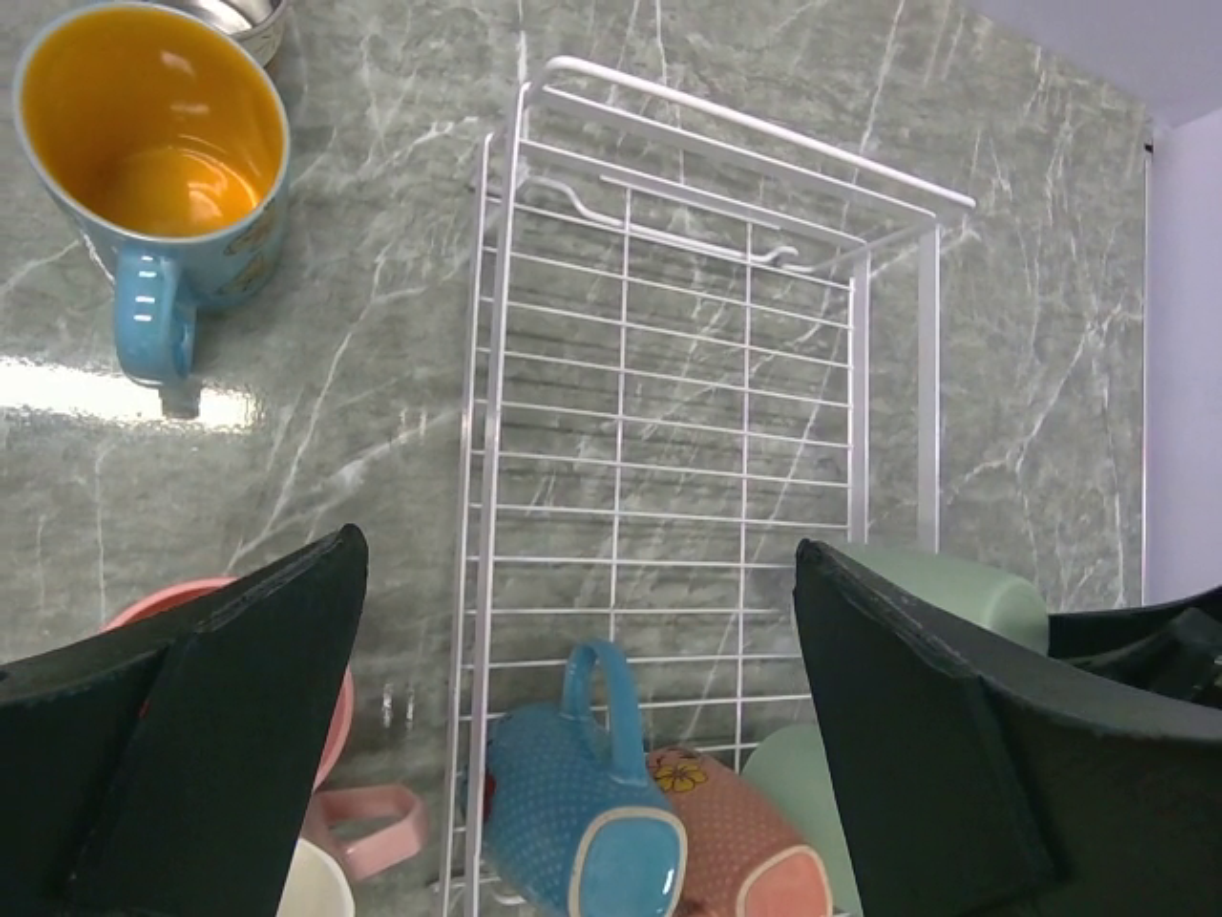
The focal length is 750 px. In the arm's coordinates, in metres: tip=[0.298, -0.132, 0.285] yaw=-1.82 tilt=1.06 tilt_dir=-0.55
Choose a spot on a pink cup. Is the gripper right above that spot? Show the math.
Pink cup: at (363, 858)
Spot straight below the gripper: (359, 541)
Offset right in the image: about -0.008 m
Offset up in the image: about -0.124 m
Image right, in the arm's axes = (cos(yaw), sin(yaw)) = (cos(-1.82), sin(-1.82)) = (-0.247, -0.969)
Image up, in the arm's axes = (-sin(yaw), cos(yaw)) = (0.969, -0.247)
Move = offset right * image right + offset up * image up = -0.008 * (-0.247, -0.969) + (-0.124) * (0.969, -0.247) = (-0.118, 0.038) m
New position = tip + move = (0.298, -0.132) + (-0.118, 0.038) = (0.180, -0.094) m
Distance to move = sqrt((-0.118)^2 + 0.038^2) = 0.124 m
Lined up (within 0.02 m)? 0.124 >= 0.02, so no
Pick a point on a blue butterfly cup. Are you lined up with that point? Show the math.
Blue butterfly cup: at (583, 835)
Spot straight below the gripper: (359, 541)
Offset right in the image: about 0.064 m
Offset up in the image: about -0.110 m
Image right, in the arm's axes = (cos(yaw), sin(yaw)) = (cos(-1.82), sin(-1.82)) = (-0.247, -0.969)
Image up, in the arm's axes = (-sin(yaw), cos(yaw)) = (0.969, -0.247)
Move = offset right * image right + offset up * image up = 0.064 * (-0.247, -0.969) + (-0.110) * (0.969, -0.247) = (-0.122, -0.035) m
New position = tip + move = (0.298, -0.132) + (-0.122, -0.035) = (0.176, -0.167) m
Distance to move = sqrt((-0.122)^2 + (-0.035)^2) = 0.127 m
Lined up (within 0.02 m)? 0.127 >= 0.02, so no
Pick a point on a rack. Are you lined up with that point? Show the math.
Rack: at (676, 258)
Spot straight below the gripper: (359, 541)
Offset right in the image: about 0.187 m
Offset up in the image: about 0.184 m
Image right, in the arm's axes = (cos(yaw), sin(yaw)) = (cos(-1.82), sin(-1.82)) = (-0.247, -0.969)
Image up, in the arm's axes = (-sin(yaw), cos(yaw)) = (0.969, -0.247)
Move = offset right * image right + offset up * image up = 0.187 * (-0.247, -0.969) + 0.184 * (0.969, -0.247) = (0.132, -0.227) m
New position = tip + move = (0.298, -0.132) + (0.132, -0.227) = (0.430, -0.359) m
Distance to move = sqrt(0.132^2 + (-0.227)^2) = 0.263 m
Lined up (within 0.02 m)? 0.263 >= 0.02, so no
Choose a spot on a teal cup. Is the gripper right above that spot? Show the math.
Teal cup: at (149, 123)
Spot straight below the gripper: (359, 541)
Offset right in the image: about -0.104 m
Offset up in the image: about 0.177 m
Image right, in the arm's axes = (cos(yaw), sin(yaw)) = (cos(-1.82), sin(-1.82)) = (-0.247, -0.969)
Image up, in the arm's axes = (-sin(yaw), cos(yaw)) = (0.969, -0.247)
Move = offset right * image right + offset up * image up = -0.104 * (-0.247, -0.969) + 0.177 * (0.969, -0.247) = (0.197, 0.057) m
New position = tip + move = (0.298, -0.132) + (0.197, 0.057) = (0.495, -0.075) m
Distance to move = sqrt(0.197^2 + 0.057^2) = 0.205 m
Lined up (within 0.02 m)? 0.205 >= 0.02, so no
